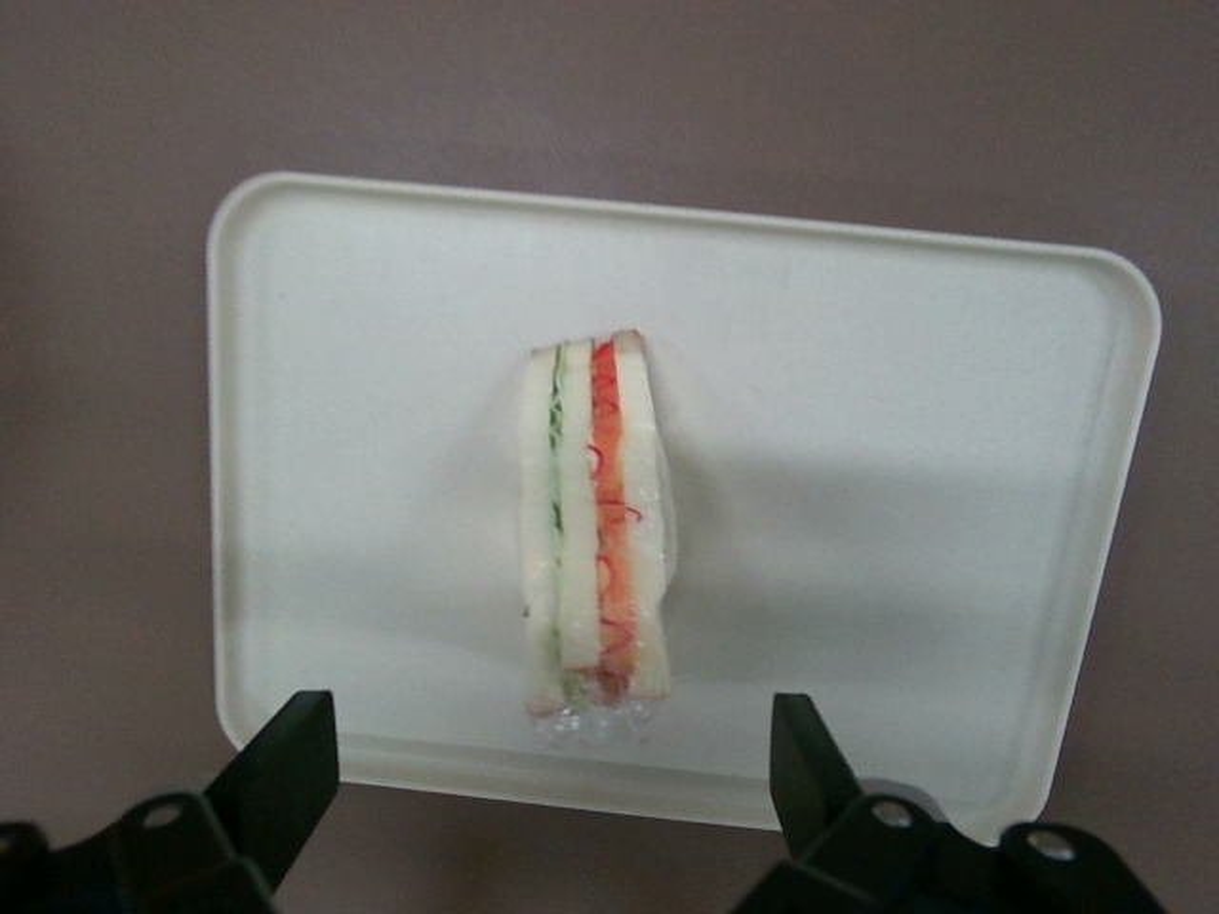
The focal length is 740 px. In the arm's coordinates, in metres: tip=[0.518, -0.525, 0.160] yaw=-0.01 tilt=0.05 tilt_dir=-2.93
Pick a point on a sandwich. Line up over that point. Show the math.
Sandwich: pixel (597, 536)
Going straight down, the gripper lands at: (588, 581)
Gap right in the image ≈ 0.003 m
Gap up in the image ≈ 0.012 m
Image right, in the arm's axes = (cos(yaw), sin(yaw)) = (cos(-0.01), sin(-0.01)) = (1.000, -0.010)
Image up, in the arm's axes = (-sin(yaw), cos(yaw)) = (0.010, 1.000)
Move = gap right · image right + gap up · image up = 0.003 · (1.000, -0.010) + 0.012 · (0.010, 1.000) = (0.003, 0.012) m
Goal = tip + move = (0.518, -0.525) + (0.003, 0.012) = (0.521, -0.513) m
Distance to move = √(0.003² + 0.012²) = 0.012 m
Lined up before moving (within 0.02 m)? 0.012 < 0.02, so yes
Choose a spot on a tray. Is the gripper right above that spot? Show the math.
Tray: pixel (894, 478)
Going straight down, the gripper lands at: (588, 581)
Gap right in the image ≈ 0.125 m
Gap up in the image ≈ 0.018 m
Image right, in the arm's axes = (cos(yaw), sin(yaw)) = (cos(-0.01), sin(-0.01)) = (1.000, -0.010)
Image up, in the arm's axes = (-sin(yaw), cos(yaw)) = (0.010, 1.000)
Move = gap right · image right + gap up · image up = 0.125 · (1.000, -0.010) + 0.018 · (0.010, 1.000) = (0.125, 0.017) m
Goal = tip + move = (0.518, -0.525) + (0.125, 0.017) = (0.643, -0.508) m
Distance to move = √(0.125² + 0.017²) = 0.126 m
Lined up (within 0.02 m)? 0.126 ≥ 0.02, so no
